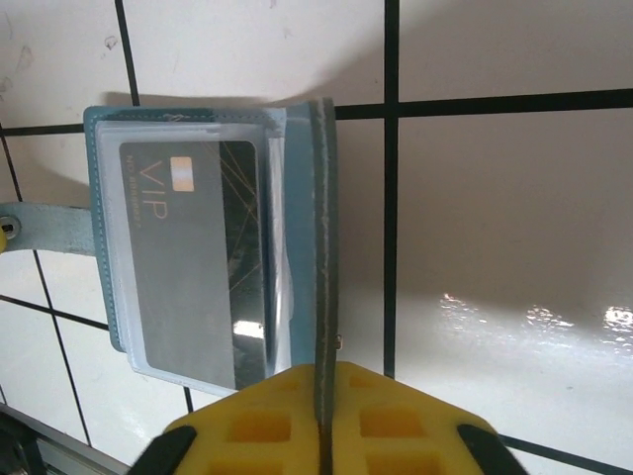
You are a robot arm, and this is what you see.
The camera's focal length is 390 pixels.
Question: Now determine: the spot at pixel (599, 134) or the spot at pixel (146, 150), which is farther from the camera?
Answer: the spot at pixel (146, 150)

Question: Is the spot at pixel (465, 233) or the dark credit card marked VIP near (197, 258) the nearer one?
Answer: the spot at pixel (465, 233)

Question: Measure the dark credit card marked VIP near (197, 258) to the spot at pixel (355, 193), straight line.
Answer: 6 cm

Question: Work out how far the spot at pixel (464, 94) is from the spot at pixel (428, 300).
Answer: 6 cm

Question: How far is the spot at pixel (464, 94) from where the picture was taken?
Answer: 10 cm

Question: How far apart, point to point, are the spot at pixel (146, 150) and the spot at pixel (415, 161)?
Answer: 9 cm

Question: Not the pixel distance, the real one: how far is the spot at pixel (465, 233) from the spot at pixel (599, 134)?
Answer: 4 cm

